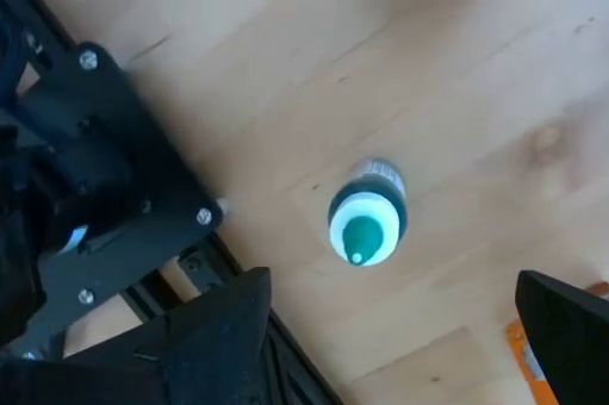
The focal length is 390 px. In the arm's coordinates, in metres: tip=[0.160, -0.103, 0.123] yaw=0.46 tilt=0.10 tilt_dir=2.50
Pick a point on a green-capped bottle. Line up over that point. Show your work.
Green-capped bottle: at (367, 207)
Where the gripper would land: (388, 244)
Error right in the picture: about -0.007 m
Error up in the picture: about 0.012 m
Picture right, in the arm's axes = (cos(yaw), sin(yaw)) = (cos(0.46), sin(0.46)) = (0.896, 0.444)
Picture up, in the arm's axes = (-sin(yaw), cos(yaw)) = (-0.444, 0.896)
Move = error right * picture right + error up * picture up = -0.007 * (0.896, 0.444) + 0.012 * (-0.444, 0.896) = (-0.012, 0.008) m
New position = tip + move = (0.160, -0.103) + (-0.012, 0.008) = (0.148, -0.095) m
Length of the move = sqrt((-0.012)^2 + 0.008^2) = 0.014 m
Already lined up (within 0.02 m)? 0.014 < 0.02, so yes
